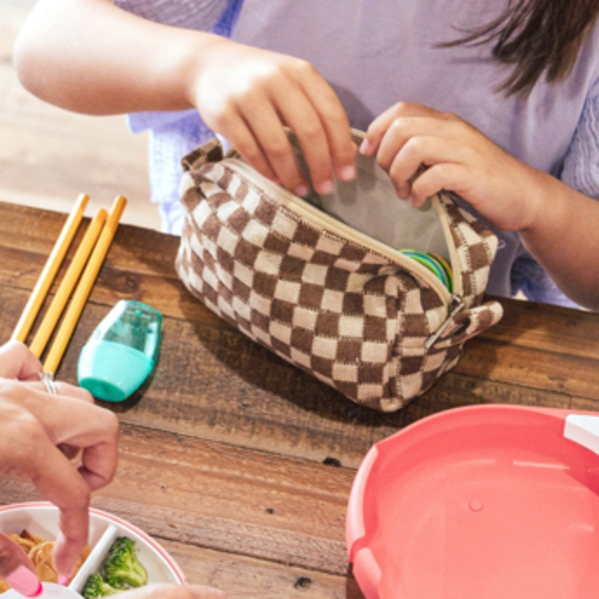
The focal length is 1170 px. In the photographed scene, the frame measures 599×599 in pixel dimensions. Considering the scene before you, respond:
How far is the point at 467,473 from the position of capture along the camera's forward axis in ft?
3.02

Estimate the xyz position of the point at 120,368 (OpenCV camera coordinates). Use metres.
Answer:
(-0.14, 0.06, 0.94)

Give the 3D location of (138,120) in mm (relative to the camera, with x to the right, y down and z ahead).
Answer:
(-166, -181, 1237)

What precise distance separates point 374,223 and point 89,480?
0.33 meters

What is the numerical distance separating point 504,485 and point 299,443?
0.16m

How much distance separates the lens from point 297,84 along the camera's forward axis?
931mm

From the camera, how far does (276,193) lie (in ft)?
2.97

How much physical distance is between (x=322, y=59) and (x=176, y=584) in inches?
22.6

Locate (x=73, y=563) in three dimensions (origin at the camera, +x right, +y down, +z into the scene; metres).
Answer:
(-0.16, 0.19, 0.81)

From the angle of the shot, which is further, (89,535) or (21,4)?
(21,4)

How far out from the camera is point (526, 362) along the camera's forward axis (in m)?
0.99

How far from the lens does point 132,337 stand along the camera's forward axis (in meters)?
0.96

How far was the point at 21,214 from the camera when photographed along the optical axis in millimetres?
1071

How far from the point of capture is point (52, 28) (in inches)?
44.3

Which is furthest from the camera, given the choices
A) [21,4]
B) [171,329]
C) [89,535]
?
[21,4]

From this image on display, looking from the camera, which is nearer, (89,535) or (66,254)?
(89,535)

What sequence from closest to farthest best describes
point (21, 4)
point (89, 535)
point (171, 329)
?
point (89, 535), point (171, 329), point (21, 4)

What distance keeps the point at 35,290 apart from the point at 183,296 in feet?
0.41

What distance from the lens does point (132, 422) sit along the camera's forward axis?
932 mm

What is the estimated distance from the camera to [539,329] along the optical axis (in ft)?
3.32

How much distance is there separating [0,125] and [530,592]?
179 centimetres

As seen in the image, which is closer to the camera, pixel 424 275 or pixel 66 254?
pixel 424 275

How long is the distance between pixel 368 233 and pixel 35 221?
0.30 m
